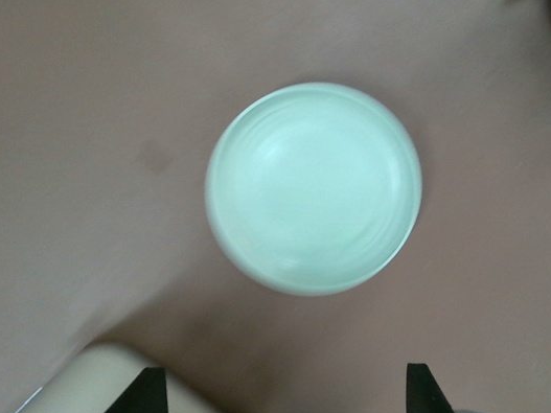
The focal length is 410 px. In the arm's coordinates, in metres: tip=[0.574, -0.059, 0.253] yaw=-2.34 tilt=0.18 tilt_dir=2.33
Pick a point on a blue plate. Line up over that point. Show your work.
Blue plate: pixel (313, 196)
Spot straight below the gripper: (306, 216)
Gap right in the image ≈ 0.007 m
Gap up in the image ≈ 0.020 m
Image right, in the arm's axes = (cos(yaw), sin(yaw)) = (cos(-2.34), sin(-2.34)) = (-0.696, -0.718)
Image up, in the arm's axes = (-sin(yaw), cos(yaw)) = (0.718, -0.696)
Move = gap right × image right + gap up × image up = 0.007 × (-0.696, -0.718) + 0.020 × (0.718, -0.696) = (0.009, -0.019) m
New position = tip + move = (0.574, -0.059) + (0.009, -0.019) = (0.583, -0.078) m
Distance to move = √(0.009² + (-0.019)²) = 0.021 m
Lined up already (within 0.02 m)? 0.021 ≥ 0.02, so no
